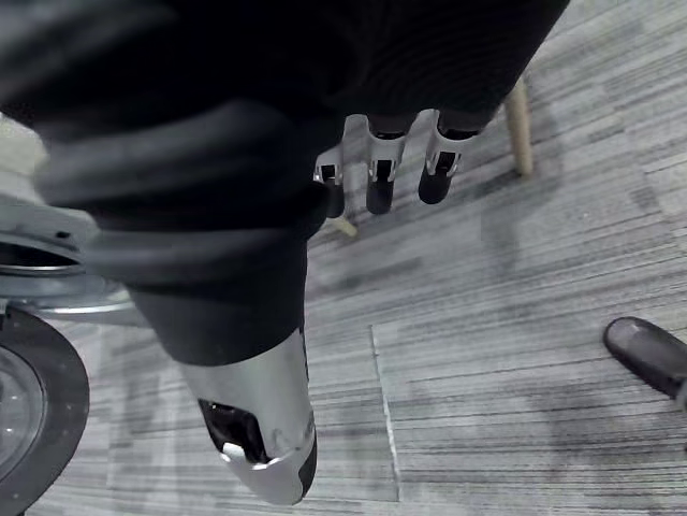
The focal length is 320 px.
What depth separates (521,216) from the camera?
556mm

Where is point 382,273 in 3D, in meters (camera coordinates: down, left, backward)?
(0.008, -0.096, -0.664)

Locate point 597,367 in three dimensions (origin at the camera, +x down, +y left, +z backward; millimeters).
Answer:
(141, -379, -467)

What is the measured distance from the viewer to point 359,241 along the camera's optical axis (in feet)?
2.319

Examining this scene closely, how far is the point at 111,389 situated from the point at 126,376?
0.089 m

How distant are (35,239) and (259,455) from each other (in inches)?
19.40

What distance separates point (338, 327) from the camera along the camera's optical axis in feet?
2.259

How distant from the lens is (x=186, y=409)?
0.866 m

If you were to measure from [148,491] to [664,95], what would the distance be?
1397 mm

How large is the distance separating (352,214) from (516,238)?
1.086 ft

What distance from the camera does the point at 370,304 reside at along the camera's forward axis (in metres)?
0.663

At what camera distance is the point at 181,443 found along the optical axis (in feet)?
2.777

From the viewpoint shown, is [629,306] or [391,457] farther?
[391,457]

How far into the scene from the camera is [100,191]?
0.142 feet

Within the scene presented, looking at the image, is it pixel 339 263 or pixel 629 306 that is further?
pixel 339 263

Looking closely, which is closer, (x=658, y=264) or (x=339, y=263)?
(x=658, y=264)

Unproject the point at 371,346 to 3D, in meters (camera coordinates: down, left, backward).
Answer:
(0.153, -0.072, -0.643)

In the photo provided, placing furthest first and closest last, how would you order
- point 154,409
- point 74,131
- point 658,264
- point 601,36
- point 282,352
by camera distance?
1. point 154,409
2. point 601,36
3. point 658,264
4. point 282,352
5. point 74,131

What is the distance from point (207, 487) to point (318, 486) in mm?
320

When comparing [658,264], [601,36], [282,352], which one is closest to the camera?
[282,352]

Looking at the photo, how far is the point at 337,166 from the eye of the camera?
0.141 metres

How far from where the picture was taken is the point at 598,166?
0.515 meters
